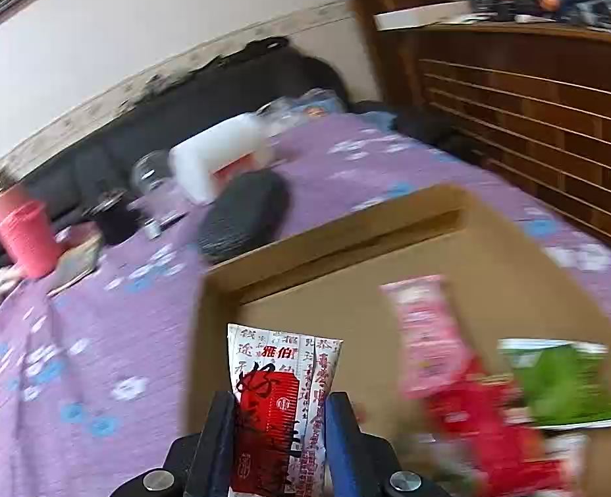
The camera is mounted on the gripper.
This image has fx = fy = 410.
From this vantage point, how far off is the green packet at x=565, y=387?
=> It's 0.138 m away.
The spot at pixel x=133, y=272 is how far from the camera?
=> Around 0.422 m.
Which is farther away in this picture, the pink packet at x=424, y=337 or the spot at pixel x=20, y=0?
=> The farther one is the spot at pixel x=20, y=0.
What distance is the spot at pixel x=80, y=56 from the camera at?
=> Approximately 1.354 m.
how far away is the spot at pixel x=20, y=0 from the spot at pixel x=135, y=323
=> 1.726 m or so.
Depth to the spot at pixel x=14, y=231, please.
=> Somewhere near 0.489 m.
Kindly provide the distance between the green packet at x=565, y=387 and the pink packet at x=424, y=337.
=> About 0.080 m, straight-line.
